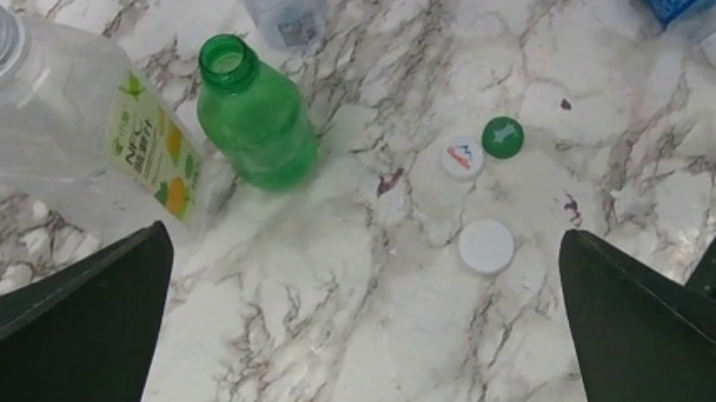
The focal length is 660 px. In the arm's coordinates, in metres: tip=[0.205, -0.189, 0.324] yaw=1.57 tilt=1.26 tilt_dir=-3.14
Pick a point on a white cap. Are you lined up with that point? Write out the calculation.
White cap: at (486, 244)
Spot straight below the gripper: (395, 364)
Offset right in the picture: about 0.064 m
Offset up in the picture: about 0.078 m
Picture right, in the arm's axes = (cos(yaw), sin(yaw)) = (cos(1.57), sin(1.57)) = (0.001, 1.000)
Picture up, in the arm's axes = (-sin(yaw), cos(yaw)) = (-1.000, 0.001)
Move = offset right * picture right + offset up * picture up = 0.064 * (0.001, 1.000) + 0.078 * (-1.000, 0.001) = (-0.078, 0.064) m
Goal = tip + move = (0.205, -0.189) + (-0.078, 0.064) = (0.127, -0.125) m
Distance to move = sqrt((-0.078)^2 + 0.064^2) = 0.101 m
Lined up (within 0.02 m)? 0.101 >= 0.02, so no
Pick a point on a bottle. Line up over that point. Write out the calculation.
Bottle: at (49, 110)
Spot straight below the gripper: (395, 364)
Offset right in the picture: about -0.153 m
Offset up in the picture: about 0.095 m
Picture right, in the arm's axes = (cos(yaw), sin(yaw)) = (cos(1.57), sin(1.57)) = (0.001, 1.000)
Picture up, in the arm's axes = (-sin(yaw), cos(yaw)) = (-1.000, 0.001)
Move = offset right * picture right + offset up * picture up = -0.153 * (0.001, 1.000) + 0.095 * (-1.000, 0.001) = (-0.095, -0.153) m
Goal = tip + move = (0.205, -0.189) + (-0.095, -0.153) = (0.110, -0.342) m
Distance to move = sqrt((-0.095)^2 + (-0.153)^2) = 0.180 m
Lined up before moving (within 0.02 m)? 0.180 >= 0.02, so no
